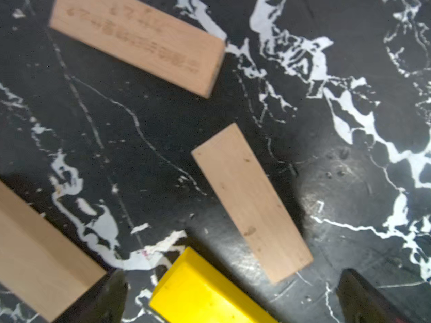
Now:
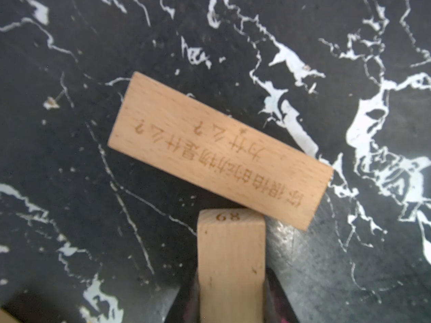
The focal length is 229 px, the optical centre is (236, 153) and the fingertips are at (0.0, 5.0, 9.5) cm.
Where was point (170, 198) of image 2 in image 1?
[110, 84]
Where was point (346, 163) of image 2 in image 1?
[252, 47]
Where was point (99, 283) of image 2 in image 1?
[62, 156]
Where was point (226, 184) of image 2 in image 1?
[137, 55]
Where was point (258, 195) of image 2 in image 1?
[164, 64]
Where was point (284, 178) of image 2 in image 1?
[183, 49]
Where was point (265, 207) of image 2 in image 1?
[169, 74]
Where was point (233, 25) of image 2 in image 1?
out of view
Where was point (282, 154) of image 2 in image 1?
[180, 29]
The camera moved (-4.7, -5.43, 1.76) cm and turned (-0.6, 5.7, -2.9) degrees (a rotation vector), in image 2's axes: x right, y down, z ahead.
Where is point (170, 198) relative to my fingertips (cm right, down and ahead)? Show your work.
In image 1: (110, 84)
Lens distortion: small
Without the rotation = (110, 84) rotated by (0.6, -5.7, 2.9) degrees = (82, 70)
Disparity in y = 70 - 198 = -128 px
Pixels from centre = 70 - 153 = -83 px
Depth = (focal length * move down - pixels from centre * move ahead) / disparity = (229 * (-5.43) - (-83) * 1.76) / (-128) = (-1243.47 - (-146.08)) / (-128) = -1097.39 / (-128) = 8.6 cm
Right of the camera = (x - centre x) * depth / focal length = (170 - 236) * 8.6 / 229 = -2.5 cm
Down from the camera = (y - centre y) * depth / focal length = (198 - 153) * 8.6 / 229 = 1.7 cm
Offset = (right, down, depth) - fingertips = (-2.5, 1.7, 8.6) - (0.0, 5.0, 9.5) = (-2.5, -3.3, -0.9) cm
Between the fingers? no
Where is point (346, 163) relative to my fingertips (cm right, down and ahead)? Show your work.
In image 1: (252, 47)
Lens distortion: small
Without the rotation = (252, 47) rotated by (0.6, -5.7, 2.9) degrees = (235, 45)
Disparity in y = 45 - 163 = -118 px
Pixels from centre = 45 - 153 = -108 px
Depth = (focal length * move down - pixels from centre * move ahead) / disparity = (229 * (-5.43) - (-108) * 1.76) / (-118) = (-1243.47 - (-190.08)) / (-118) = -1053.39 / (-118) = 8.9 cm
Right of the camera = (x - centre x) * depth / focal length = (346 - 236) * 8.9 / 229 = 4.3 cm
Down from the camera = (y - centre y) * depth / focal length = (163 - 153) * 8.9 / 229 = 0.4 cm
Offset = (right, down, depth) - fingertips = (4.3, 0.4, 8.9) - (0.0, 5.0, 9.5) = (4.3, -4.6, -0.6) cm
Between the fingers? no
